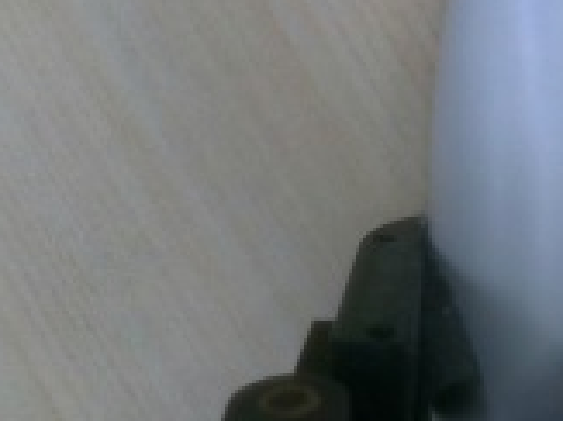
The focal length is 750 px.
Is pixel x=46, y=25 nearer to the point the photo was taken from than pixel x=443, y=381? no
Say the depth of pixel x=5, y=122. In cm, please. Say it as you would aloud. twelve centimetres
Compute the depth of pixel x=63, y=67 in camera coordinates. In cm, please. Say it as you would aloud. twelve centimetres
